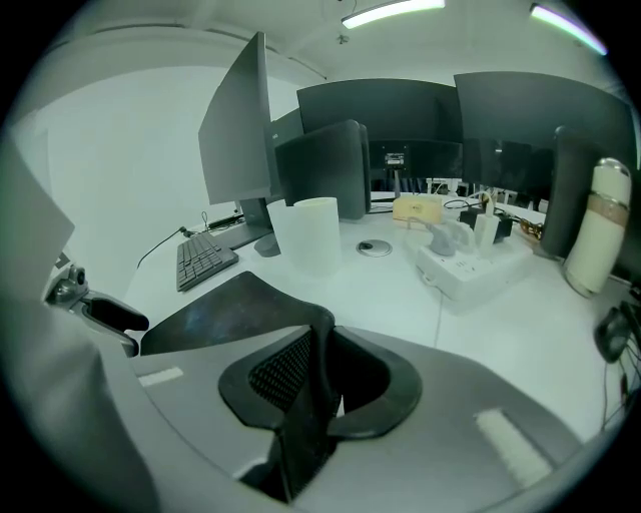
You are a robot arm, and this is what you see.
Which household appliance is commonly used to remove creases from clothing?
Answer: An iron
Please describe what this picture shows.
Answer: The picture shows a wide-angle view of a white office desk with several dark monitors, a keyboard, white cylindrical objects and electrical plugs, with part of a gripper in the foreground.
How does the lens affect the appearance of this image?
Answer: The image shows strong wide-angle distortion, with curved lines and darkened corners.
From the camera, how far is the point near x=304, y=235 (cm)? A rough figure will do.
Answer: 20
Are the camera and pixel x=240, y=220 separated by more than 100 centimeters? Reply YES or NO.
Answer: NO
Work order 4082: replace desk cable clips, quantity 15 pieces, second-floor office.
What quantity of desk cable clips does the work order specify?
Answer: 15 pieces
Estimate depth: pixel x=369, y=241. I need it in cm. A rough figure will do.
Answer: 29
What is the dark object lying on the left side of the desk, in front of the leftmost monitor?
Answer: It is a computer keyboard.
depth from camera for pixel x=426, y=207
I need it in cm. A rough figure will do.
Answer: 32
